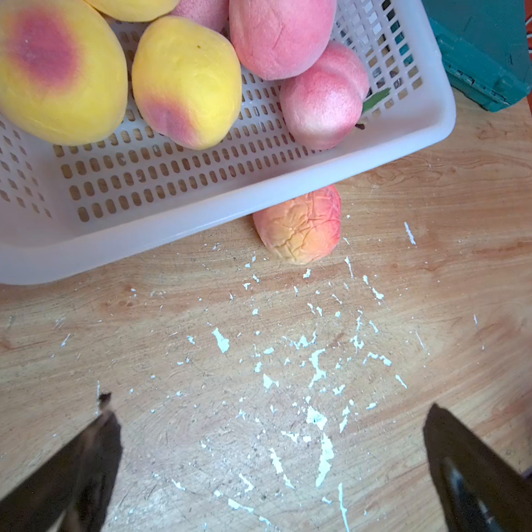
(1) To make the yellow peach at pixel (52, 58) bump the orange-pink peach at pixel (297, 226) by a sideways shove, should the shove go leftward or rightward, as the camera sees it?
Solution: Rightward
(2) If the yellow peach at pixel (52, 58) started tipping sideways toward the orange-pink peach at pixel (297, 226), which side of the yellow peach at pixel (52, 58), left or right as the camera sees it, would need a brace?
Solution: Right
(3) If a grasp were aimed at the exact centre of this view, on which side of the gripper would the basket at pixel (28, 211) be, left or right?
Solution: Left
